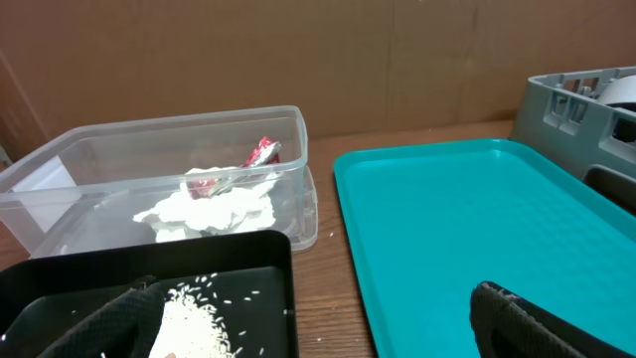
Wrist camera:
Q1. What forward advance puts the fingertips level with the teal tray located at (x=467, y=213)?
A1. 26.0 cm

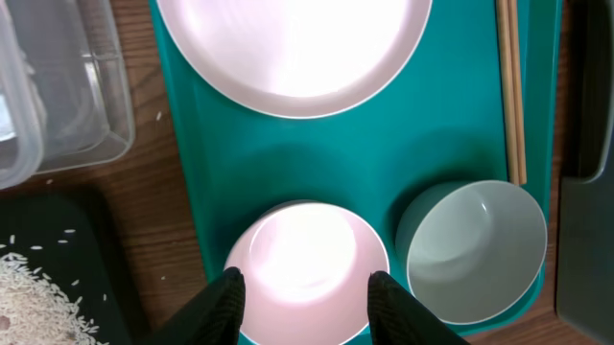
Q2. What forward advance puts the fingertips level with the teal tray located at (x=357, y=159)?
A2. 16.6 cm

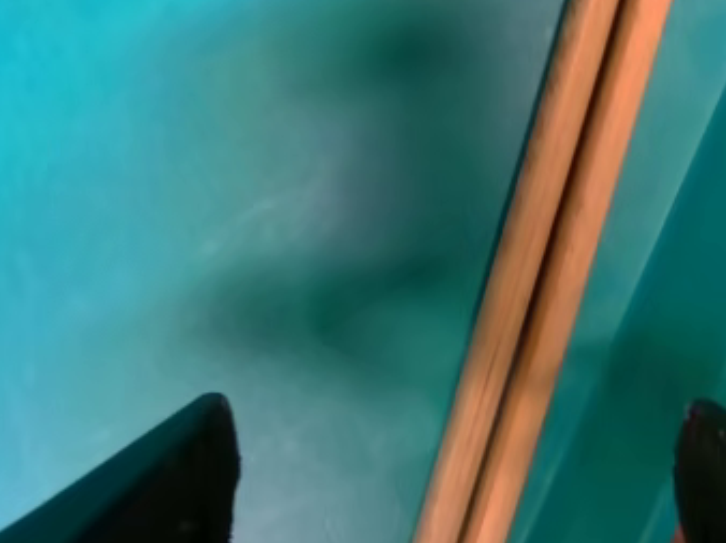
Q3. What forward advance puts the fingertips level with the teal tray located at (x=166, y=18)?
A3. 4.0 cm

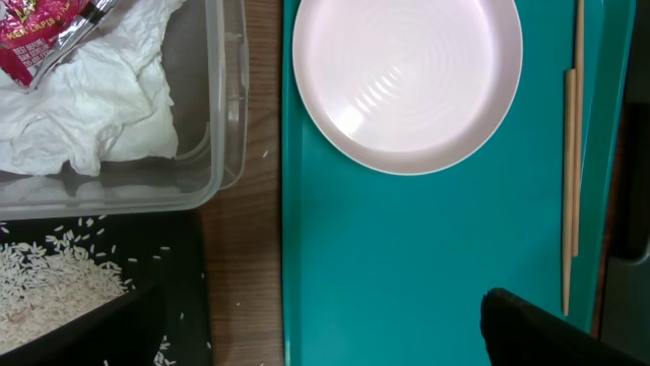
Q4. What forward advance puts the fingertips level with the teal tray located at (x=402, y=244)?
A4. 17.4 cm

